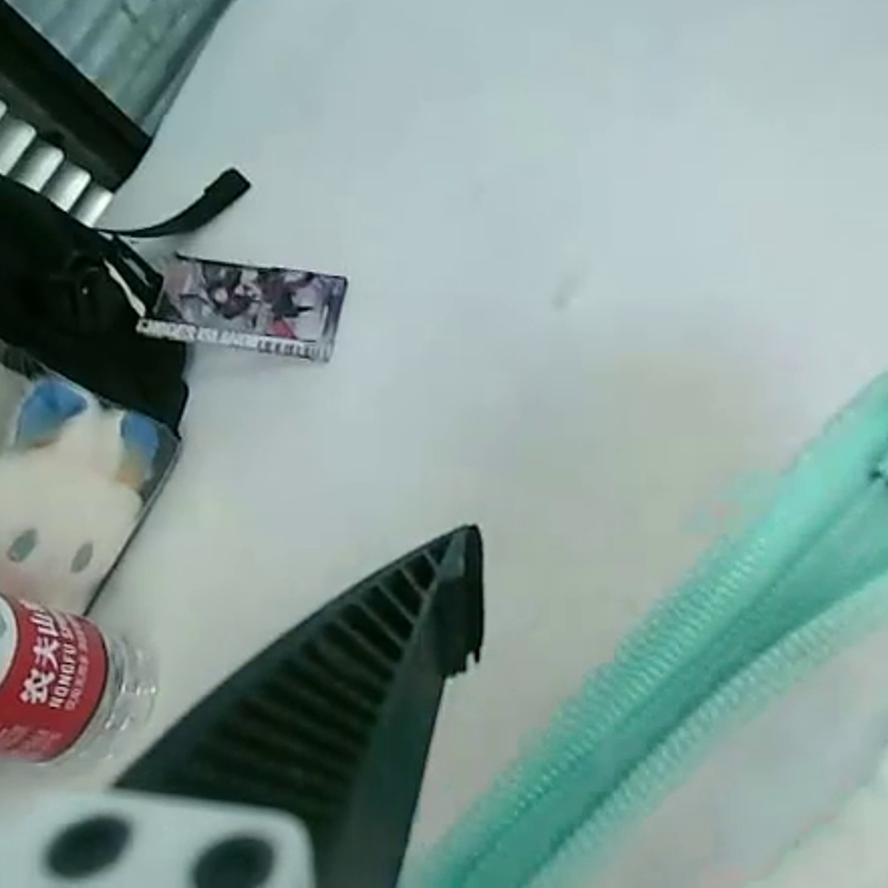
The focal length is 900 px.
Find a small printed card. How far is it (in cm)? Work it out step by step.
Position in the image: (216, 303)
Edges: (162, 294), (338, 320)
Size in the image = sqrt((338 - 162)**2 + (320 - 294)**2) = 178 px
Real size ~ 8.9 cm
Distance = focal length * real size / size in the image = 900 * 8.9 / 178 = 45.0 cm
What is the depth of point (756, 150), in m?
0.42
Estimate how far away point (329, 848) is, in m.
0.08
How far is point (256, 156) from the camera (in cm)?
55.1
